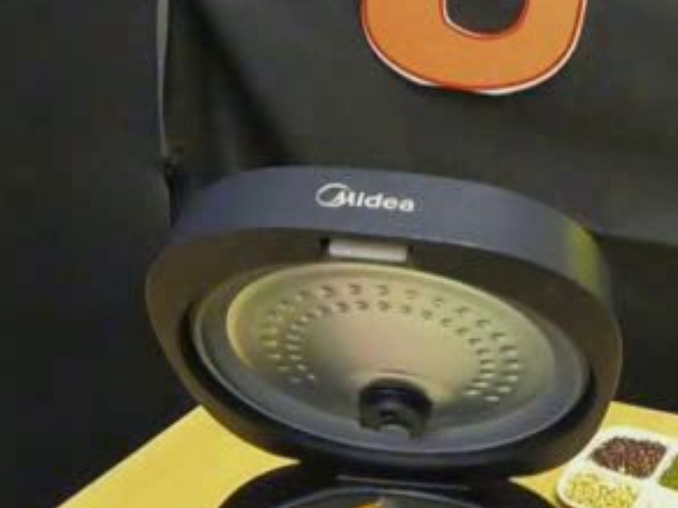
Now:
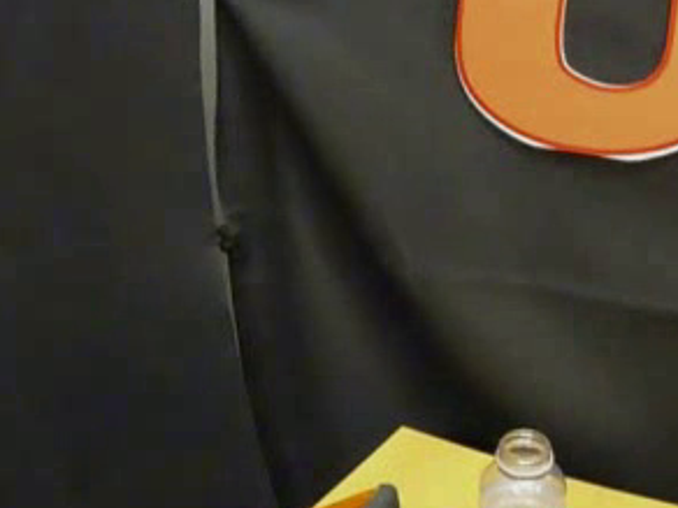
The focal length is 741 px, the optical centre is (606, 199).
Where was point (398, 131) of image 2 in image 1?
[313, 74]
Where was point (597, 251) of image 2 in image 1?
[468, 169]
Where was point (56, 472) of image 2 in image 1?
[14, 368]
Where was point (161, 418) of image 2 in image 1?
[105, 325]
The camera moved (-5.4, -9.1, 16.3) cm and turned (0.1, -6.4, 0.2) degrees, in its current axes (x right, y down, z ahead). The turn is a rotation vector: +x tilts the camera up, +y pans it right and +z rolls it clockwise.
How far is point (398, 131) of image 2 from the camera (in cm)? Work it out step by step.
In image 1: (313, 74)
Lens distortion: too large to triangulate
Estimated depth: about 69.5 cm
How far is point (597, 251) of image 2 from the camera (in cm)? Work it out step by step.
In image 1: (468, 169)
Lens distortion: too large to triangulate
Estimated depth: about 67.5 cm
